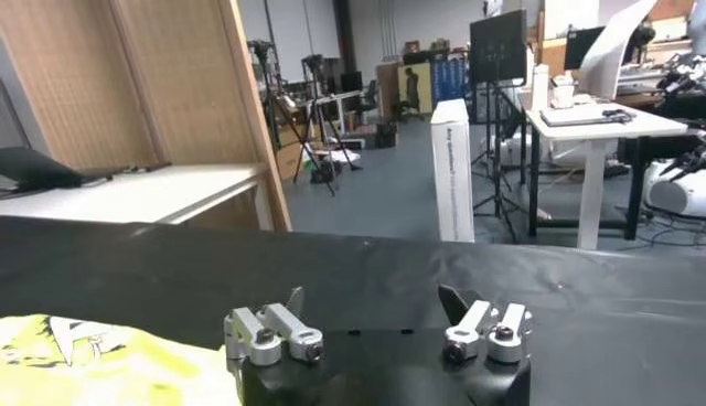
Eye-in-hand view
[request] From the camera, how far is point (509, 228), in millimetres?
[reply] Its depth is about 2305mm.
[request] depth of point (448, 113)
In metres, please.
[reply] Around 1.288m.
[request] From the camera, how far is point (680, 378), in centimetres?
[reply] I'd estimate 30.0cm.
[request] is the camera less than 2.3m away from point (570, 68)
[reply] no
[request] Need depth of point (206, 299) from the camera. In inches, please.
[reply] Its depth is about 20.3in.
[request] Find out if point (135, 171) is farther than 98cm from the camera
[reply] yes
